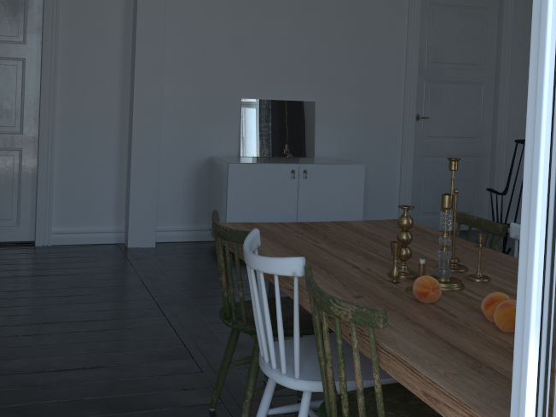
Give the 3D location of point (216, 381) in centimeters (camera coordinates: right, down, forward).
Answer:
(-28, 78, 354)

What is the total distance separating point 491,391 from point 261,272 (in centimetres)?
92

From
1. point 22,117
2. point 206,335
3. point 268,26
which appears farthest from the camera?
point 268,26

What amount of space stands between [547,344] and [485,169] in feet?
26.6

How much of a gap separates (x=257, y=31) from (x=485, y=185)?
2826mm

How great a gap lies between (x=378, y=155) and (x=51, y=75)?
3.01 meters

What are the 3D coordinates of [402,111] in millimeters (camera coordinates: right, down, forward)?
(1178, -914, 7024)

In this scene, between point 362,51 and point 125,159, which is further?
point 362,51

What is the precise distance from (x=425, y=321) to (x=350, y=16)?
4984mm

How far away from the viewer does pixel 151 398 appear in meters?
3.33

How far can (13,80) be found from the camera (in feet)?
19.2

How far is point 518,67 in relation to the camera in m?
7.39

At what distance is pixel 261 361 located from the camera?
2.59 metres

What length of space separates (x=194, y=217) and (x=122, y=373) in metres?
2.99

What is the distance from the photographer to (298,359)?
95.2 inches

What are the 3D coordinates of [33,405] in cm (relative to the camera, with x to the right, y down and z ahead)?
(-100, 80, 321)

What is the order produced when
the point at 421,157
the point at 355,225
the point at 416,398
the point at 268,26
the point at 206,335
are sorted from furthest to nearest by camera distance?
the point at 421,157
the point at 268,26
the point at 206,335
the point at 355,225
the point at 416,398

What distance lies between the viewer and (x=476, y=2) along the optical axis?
717cm

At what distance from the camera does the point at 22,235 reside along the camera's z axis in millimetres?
6095

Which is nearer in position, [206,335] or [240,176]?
[206,335]

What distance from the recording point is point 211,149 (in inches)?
254

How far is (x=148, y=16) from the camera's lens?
5.88 metres

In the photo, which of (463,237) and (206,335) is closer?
(206,335)
